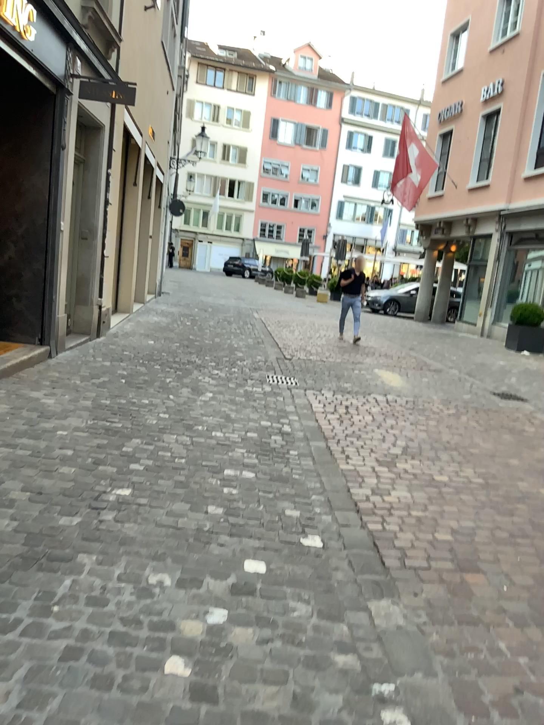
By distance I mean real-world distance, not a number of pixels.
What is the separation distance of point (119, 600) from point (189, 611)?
0.85ft

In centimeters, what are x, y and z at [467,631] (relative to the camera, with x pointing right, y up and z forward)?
(74, -105, 229)

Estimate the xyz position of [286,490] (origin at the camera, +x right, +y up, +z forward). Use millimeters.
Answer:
(91, -809, 3604)

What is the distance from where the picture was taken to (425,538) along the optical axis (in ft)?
10.2

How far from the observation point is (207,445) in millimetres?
4184

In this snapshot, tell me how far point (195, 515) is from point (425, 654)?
4.32ft

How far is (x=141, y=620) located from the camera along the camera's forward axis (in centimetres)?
210

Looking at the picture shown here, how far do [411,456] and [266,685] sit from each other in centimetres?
286

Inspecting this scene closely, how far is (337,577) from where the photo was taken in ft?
8.67

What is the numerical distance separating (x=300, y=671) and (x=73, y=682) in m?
0.71

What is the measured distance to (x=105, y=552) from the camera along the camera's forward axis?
252 cm

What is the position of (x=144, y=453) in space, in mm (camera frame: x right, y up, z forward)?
(-797, -621, 3803)

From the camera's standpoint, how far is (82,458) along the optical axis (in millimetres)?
3531

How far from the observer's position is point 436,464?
433 centimetres

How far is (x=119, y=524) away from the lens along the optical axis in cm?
280

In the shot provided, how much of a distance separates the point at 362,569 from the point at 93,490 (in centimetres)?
142

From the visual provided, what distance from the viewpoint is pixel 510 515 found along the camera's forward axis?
132 inches
